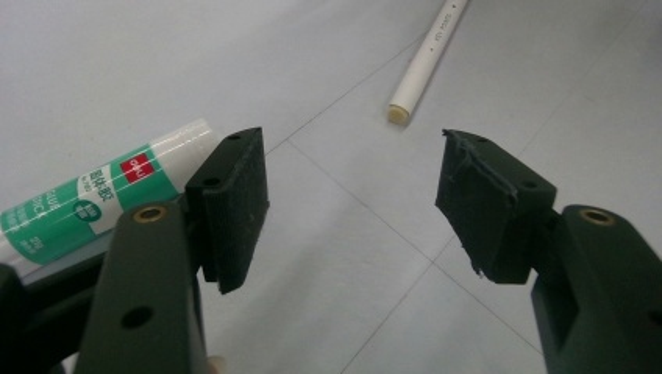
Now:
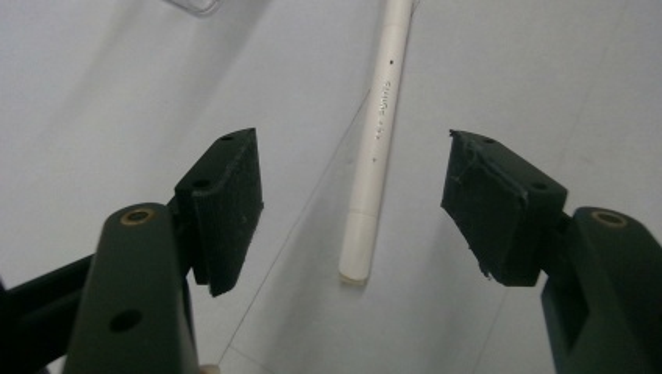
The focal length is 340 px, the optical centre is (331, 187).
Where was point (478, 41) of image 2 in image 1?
[518, 21]
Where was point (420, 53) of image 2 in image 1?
[475, 18]
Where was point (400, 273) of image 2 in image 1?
[433, 128]
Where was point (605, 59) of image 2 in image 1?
[610, 51]
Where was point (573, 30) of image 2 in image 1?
[589, 31]
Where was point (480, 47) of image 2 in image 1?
[518, 24]
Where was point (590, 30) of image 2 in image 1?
[602, 34]
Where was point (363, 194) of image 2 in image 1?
[418, 67]
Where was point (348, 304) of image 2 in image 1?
[388, 136]
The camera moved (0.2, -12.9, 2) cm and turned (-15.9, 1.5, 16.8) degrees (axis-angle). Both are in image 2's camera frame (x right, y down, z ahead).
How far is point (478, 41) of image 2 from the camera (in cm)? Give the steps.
Match in image 1: (518, 21)
Lens distortion: small
With the camera's turn undone = (518, 21) rotated by (15.9, -1.5, -16.8) degrees = (465, -175)
Parallax in y = -175 - 41 = -216 px
Pixels from centre = -175 - 187 = -362 px
Depth = (focal length * move down - pixels from centre * move ahead) / parallax = (340 * (-12.9) - (-362) * 2) / (-216) = (-4386 - (-724)) / (-216) = -3662 / (-216) = 17.0 cm
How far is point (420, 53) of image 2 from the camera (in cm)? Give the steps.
Match in image 1: (475, 18)
Lens distortion: small
With the camera's turn undone = (475, 18) rotated by (15.9, -1.5, -16.8) degrees = (414, -164)
Parallax in y = -164 - 53 = -217 px
Pixels from centre = -164 - 187 = -351 px
Depth = (focal length * move down - pixels from centre * move ahead) / parallax = (340 * (-12.9) - (-351) * 2) / (-217) = (-4386 - (-702)) / (-217) = -3684 / (-217) = 17.0 cm
